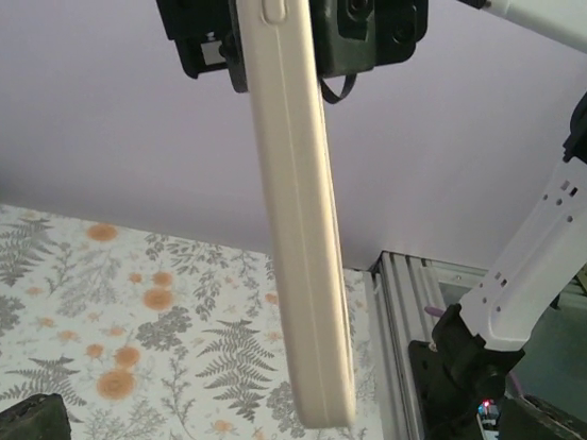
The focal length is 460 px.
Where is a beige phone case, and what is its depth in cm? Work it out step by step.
Position in the image: (275, 26)
Edges: (268, 216), (334, 207)
Size in pixels = sqrt((334 - 268)^2 + (216 - 207)^2) = 67 px
Actual size: about 1.2 cm
Distance from the camera = focal length * actual size / size in pixels = 460 * 1.2 / 67 = 8.2 cm
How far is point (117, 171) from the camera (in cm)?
76.1
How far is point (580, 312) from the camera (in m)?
0.790
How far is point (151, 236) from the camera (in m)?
0.748
